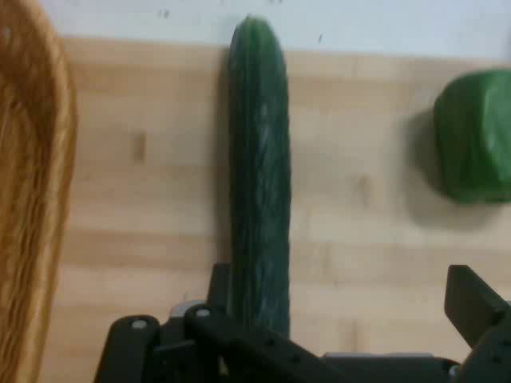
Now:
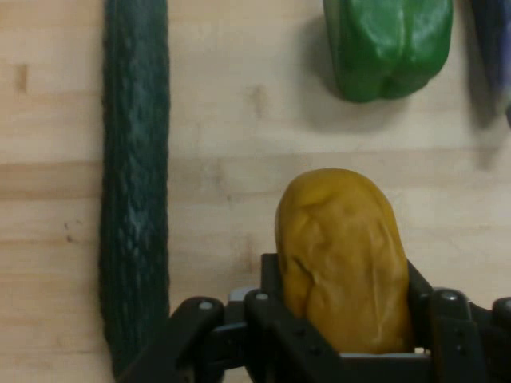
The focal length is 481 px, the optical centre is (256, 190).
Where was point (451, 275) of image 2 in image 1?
out of view
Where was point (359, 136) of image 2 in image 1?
[458, 232]
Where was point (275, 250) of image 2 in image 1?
[379, 335]
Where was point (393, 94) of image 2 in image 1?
[498, 202]
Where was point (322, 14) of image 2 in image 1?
[426, 111]
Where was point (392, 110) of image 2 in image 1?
[488, 210]
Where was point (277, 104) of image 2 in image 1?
[382, 194]
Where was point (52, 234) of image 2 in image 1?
[171, 306]
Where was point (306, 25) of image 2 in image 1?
[410, 119]
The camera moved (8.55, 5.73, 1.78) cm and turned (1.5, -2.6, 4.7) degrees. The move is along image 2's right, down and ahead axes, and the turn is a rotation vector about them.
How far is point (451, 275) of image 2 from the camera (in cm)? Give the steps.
Same point in image 1: out of view, so can't triangulate
Depth ≈ 26.8 cm
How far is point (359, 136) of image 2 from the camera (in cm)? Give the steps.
Same point in image 1: (458, 232)
Lens distortion: small
With the camera's turn undone = (458, 232) rotated by (-1.5, 2.6, -4.7) degrees = (488, 228)
Shift in x = 488 - 359 = 129 px
Pixels from centre = 488 - 256 = 232 px
Depth = (focal length × move right - pixels from centre × move ahead) / shift = (481 × 8.55 - 232 × 1.78) / 129 = (4112.55 - 412.96) / 129 = 3699.59 / 129 = 28.7 cm
